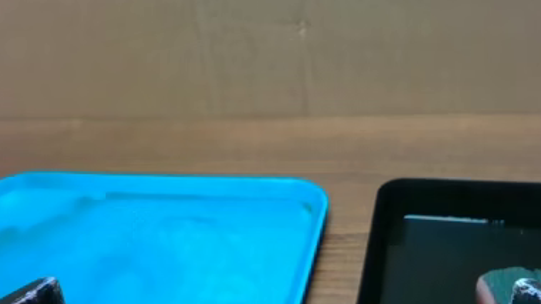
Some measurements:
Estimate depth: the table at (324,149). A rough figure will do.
56 cm
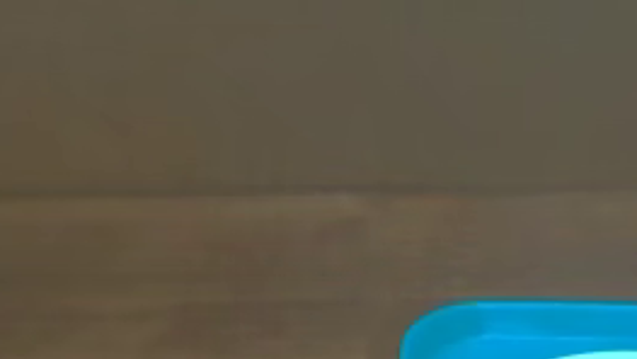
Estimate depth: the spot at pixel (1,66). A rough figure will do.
64 cm
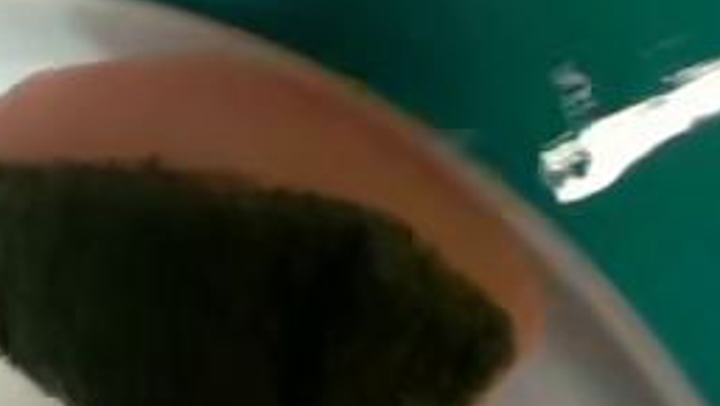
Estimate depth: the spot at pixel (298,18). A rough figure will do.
11 cm
